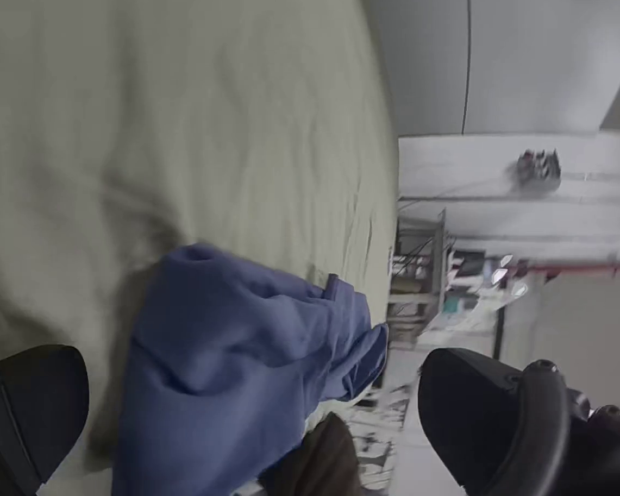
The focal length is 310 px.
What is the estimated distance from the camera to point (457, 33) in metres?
1.14

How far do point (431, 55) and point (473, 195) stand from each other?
4.628 feet

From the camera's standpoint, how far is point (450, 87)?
4.911ft

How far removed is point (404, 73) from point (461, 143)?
1321mm

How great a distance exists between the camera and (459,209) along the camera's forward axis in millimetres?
2419

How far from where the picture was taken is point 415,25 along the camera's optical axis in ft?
3.76

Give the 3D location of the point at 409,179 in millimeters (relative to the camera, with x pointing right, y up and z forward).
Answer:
(877, 568, 2571)

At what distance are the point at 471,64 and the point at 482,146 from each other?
4.260 ft

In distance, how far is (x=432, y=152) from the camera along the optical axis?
8.348ft

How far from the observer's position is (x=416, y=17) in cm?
110.7

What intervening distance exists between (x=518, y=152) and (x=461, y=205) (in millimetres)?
769

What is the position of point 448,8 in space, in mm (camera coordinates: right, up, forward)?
(679, 1020, 1023)

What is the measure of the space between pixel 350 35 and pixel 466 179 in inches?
94.83

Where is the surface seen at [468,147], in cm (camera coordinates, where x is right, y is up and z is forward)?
(143.7, 83.0, 244.8)

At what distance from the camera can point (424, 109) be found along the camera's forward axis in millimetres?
1717

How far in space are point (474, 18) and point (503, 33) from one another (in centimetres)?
18.5

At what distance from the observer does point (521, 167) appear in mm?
2217

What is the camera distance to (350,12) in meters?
0.40
